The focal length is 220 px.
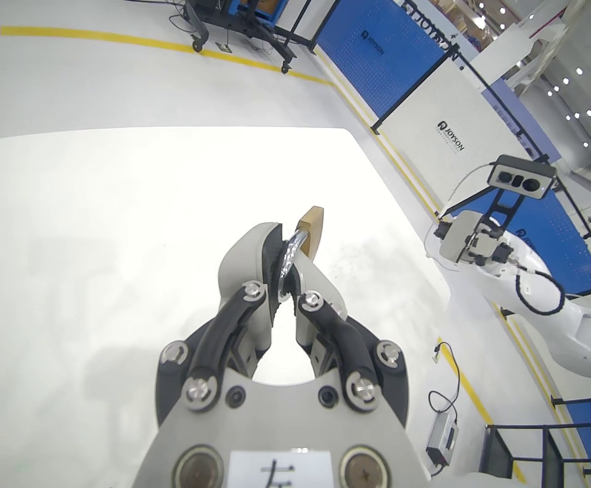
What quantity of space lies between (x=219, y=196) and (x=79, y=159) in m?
0.166

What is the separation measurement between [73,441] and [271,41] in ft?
9.085

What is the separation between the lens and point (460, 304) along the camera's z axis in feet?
6.967

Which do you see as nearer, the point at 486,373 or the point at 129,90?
the point at 129,90

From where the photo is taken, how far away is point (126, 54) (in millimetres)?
1188

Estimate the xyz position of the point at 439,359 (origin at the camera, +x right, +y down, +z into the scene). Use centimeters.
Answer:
(114.7, 86.5, 159.4)

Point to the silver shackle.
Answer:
(291,247)

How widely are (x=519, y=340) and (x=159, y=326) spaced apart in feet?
14.202

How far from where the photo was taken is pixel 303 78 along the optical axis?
2.306 meters

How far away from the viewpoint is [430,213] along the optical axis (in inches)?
104.75

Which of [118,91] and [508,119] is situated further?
[508,119]

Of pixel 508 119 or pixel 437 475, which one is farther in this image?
pixel 508 119

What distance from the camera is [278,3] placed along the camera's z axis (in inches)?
83.74

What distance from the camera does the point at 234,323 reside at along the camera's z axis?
0.077 meters

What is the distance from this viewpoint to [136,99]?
43.34 inches

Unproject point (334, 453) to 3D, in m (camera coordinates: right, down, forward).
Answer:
(0.011, 0.051, 0.051)

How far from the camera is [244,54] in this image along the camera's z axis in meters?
1.885

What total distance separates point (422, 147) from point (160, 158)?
3104mm
